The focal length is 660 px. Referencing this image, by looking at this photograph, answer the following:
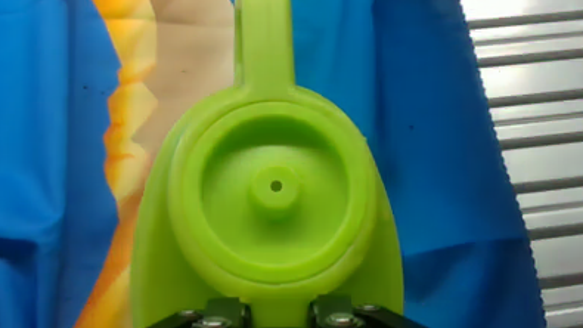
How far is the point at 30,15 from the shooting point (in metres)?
0.569

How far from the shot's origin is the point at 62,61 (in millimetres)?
546

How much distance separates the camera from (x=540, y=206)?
568mm

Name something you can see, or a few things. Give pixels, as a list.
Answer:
- can [273,214]

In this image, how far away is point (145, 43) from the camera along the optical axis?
0.574 m

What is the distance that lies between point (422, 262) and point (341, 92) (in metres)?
0.153

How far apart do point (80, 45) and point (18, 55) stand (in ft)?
0.168

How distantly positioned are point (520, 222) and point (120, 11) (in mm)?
387

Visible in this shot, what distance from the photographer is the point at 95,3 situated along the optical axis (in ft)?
1.901

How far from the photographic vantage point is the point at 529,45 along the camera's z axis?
609 mm

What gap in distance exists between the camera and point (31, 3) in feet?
1.878

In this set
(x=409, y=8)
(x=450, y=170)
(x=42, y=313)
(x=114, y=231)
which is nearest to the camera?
(x=42, y=313)

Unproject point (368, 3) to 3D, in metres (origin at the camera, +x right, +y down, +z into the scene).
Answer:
(0.067, -0.140, 0.577)

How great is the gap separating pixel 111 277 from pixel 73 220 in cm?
5.4

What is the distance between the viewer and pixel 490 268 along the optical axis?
543 millimetres

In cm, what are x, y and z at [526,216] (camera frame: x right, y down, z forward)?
(19.7, 4.4, 56.6)

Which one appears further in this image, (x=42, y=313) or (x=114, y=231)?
(x=114, y=231)

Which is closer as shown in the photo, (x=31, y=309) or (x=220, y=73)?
(x=31, y=309)
